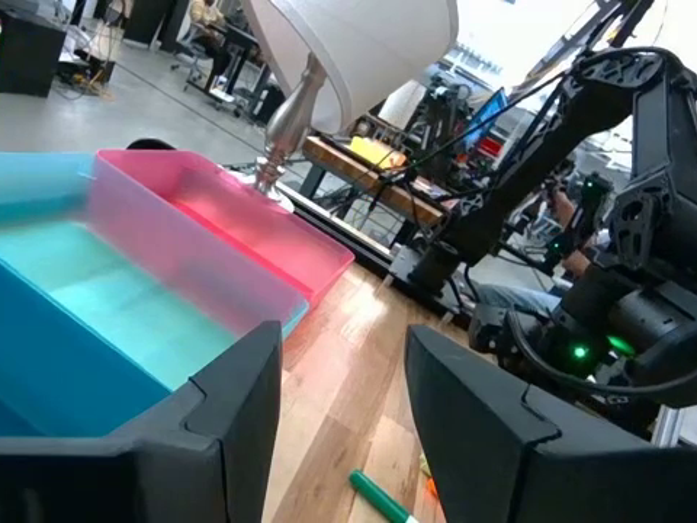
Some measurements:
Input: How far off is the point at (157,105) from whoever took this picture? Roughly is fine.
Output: around 430 centimetres
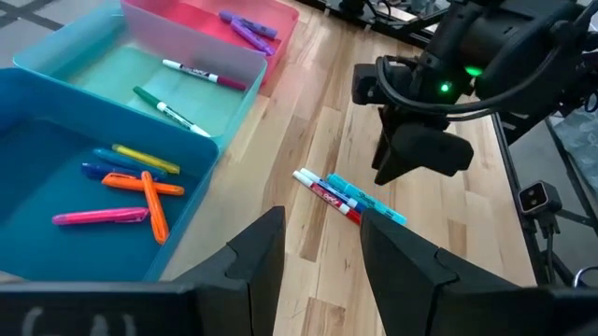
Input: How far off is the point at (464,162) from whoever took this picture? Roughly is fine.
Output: around 27 centimetres
